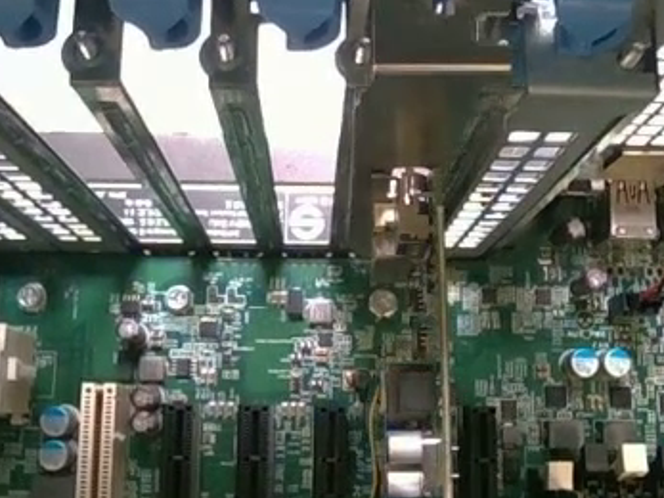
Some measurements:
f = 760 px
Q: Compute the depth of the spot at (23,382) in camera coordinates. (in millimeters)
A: 200 mm
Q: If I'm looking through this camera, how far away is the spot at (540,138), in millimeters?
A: 131 mm
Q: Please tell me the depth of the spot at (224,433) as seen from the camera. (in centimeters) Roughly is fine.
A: 21 cm
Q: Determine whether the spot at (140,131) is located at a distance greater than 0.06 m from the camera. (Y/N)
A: Y
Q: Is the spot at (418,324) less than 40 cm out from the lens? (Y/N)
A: Y
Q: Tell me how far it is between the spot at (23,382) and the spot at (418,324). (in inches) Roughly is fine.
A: 4 in
